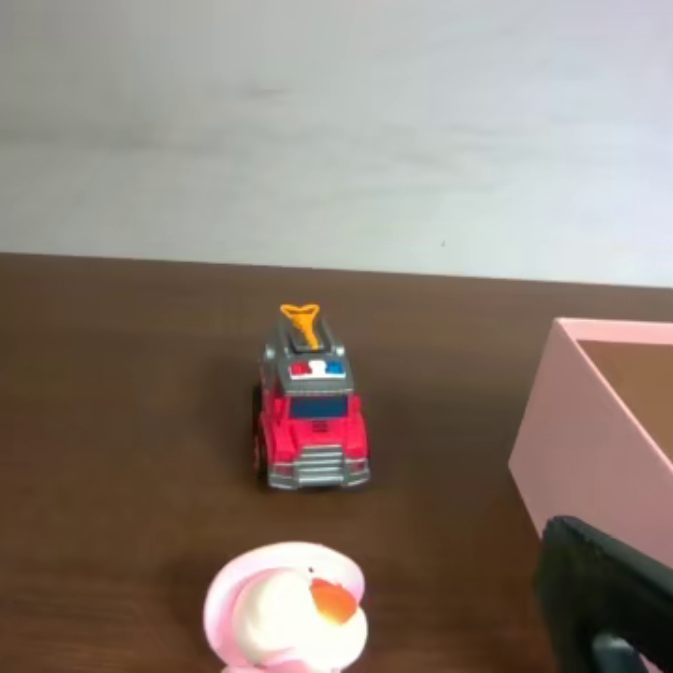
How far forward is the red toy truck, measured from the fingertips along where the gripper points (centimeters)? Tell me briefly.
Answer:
20.4 cm forward.
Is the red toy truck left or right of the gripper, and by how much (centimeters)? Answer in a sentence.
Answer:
It's 3.3 cm right.
